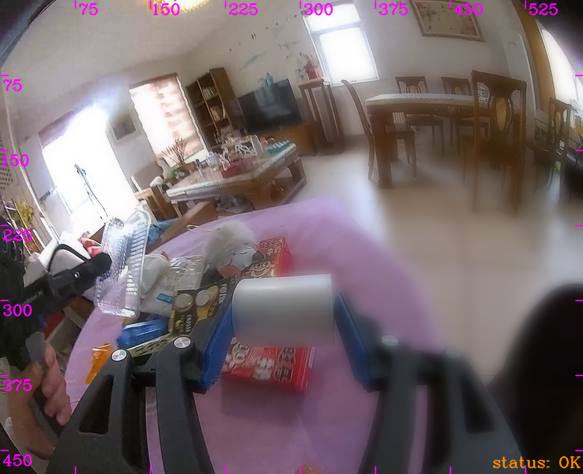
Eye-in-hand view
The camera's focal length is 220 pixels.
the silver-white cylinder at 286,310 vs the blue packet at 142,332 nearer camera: the silver-white cylinder
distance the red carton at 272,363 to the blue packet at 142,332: 166 mm
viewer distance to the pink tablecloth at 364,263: 232 mm
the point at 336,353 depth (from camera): 164 mm
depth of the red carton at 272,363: 153 mm
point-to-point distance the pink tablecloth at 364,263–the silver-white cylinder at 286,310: 149 mm
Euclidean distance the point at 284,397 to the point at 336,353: 55 mm
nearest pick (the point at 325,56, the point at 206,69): the point at 325,56
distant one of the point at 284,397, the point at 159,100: the point at 159,100
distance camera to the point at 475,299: 762 mm
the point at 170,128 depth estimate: 3259 mm
